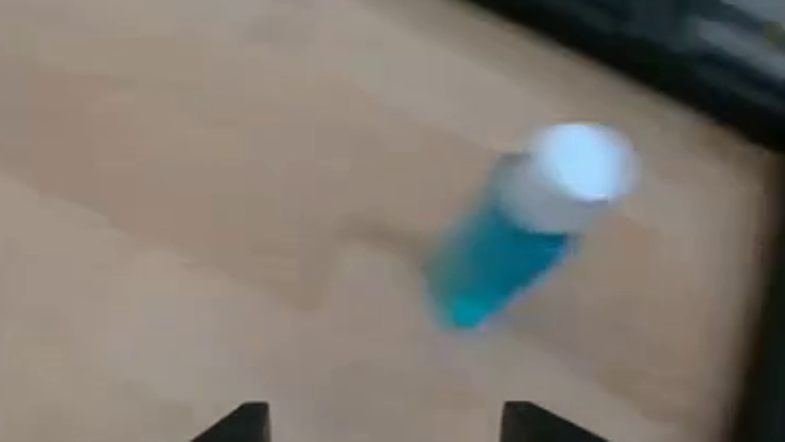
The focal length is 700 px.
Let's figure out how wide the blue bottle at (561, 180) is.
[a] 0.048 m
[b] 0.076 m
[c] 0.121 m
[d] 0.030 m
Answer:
d
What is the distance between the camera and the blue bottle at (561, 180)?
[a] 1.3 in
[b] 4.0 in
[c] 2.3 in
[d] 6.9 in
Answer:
d
